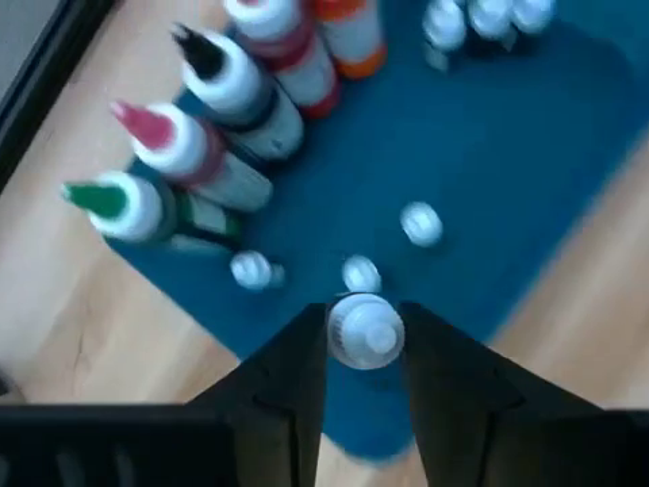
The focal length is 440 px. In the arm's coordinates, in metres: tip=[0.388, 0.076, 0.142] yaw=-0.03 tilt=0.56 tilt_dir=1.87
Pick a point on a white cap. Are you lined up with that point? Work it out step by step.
White cap: pixel (363, 314)
Where the gripper would land: (366, 323)
Gap right in the image ≈ 0.001 m
Gap up in the image ≈ 0.002 m
Image right, in the arm's axes = (cos(yaw), sin(yaw)) = (cos(-0.03), sin(-0.03)) = (1.000, -0.030)
Image up, in the arm's axes = (-sin(yaw), cos(yaw)) = (0.030, 1.000)
Move = gap right × image right + gap up × image up = 0.001 × (1.000, -0.030) + 0.002 × (0.030, 1.000) = (0.001, 0.002) m
Goal = tip + move = (0.388, 0.076) + (0.001, 0.002) = (0.389, 0.078) m
Length of the move = √(0.001² + 0.002²) = 0.002 m
Lined up (within 0.02 m)? 0.002 < 0.02, so yes
